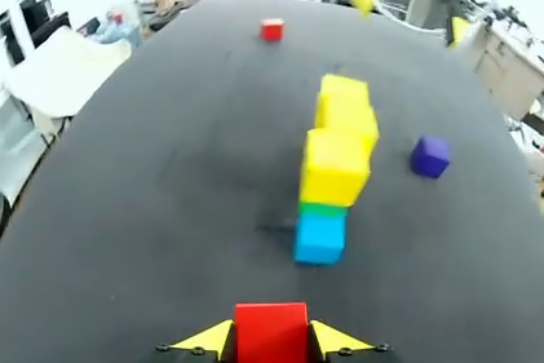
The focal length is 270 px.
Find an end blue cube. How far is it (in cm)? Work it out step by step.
Location: (319, 234)
Endpoints: (296, 237), (344, 240)
Span in pixels = sqrt((344 - 296)**2 + (240 - 237)**2) = 48 px
True span ~ 3.3 cm
Depth = focal length * true span / span in pixels = 270 * 3.3 / 48 = 18.6 cm
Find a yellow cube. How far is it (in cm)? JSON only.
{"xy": [337, 164], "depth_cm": 13.5}
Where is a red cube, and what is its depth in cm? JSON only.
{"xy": [272, 27], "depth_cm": 36.2}
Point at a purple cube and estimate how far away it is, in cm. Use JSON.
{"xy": [432, 151], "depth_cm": 23.2}
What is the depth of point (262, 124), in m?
0.275
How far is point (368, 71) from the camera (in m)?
0.350
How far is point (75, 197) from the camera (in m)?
0.224
